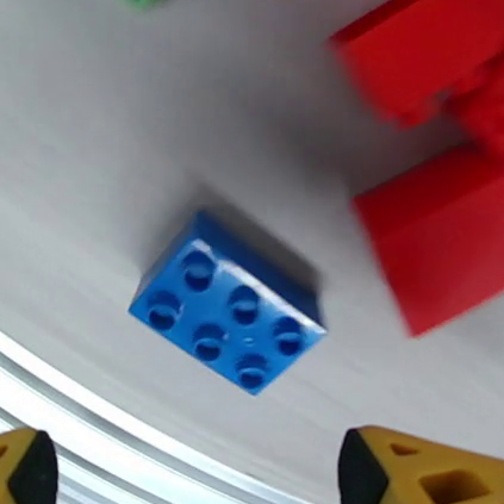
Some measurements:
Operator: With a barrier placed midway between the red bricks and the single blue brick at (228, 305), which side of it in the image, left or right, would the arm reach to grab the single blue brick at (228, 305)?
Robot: left
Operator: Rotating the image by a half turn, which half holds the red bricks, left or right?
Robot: left
